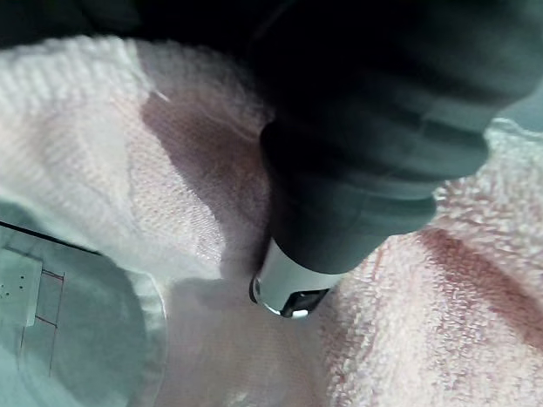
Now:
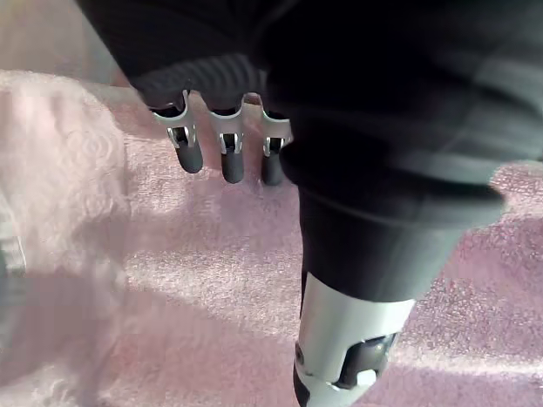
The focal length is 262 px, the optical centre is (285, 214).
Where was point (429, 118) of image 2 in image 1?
on the gripper
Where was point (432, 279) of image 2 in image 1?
moved
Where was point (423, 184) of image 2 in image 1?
moved
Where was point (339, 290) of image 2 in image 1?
on the gripper
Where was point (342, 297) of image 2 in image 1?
on the gripper
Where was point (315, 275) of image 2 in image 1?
on the gripper
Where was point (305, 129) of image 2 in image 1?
on the gripper
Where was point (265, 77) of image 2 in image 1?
on the gripper
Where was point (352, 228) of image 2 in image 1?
on the gripper
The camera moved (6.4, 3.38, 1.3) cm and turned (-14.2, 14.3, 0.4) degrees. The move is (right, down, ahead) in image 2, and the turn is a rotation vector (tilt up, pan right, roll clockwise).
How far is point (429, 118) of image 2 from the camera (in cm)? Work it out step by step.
In image 1: it moves with the camera, so can't triangulate
Estimated depth ≈ 4.7 cm
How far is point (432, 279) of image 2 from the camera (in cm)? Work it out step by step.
In image 1: it moved, so can't triangulate
Estimated depth ≈ 7.2 cm
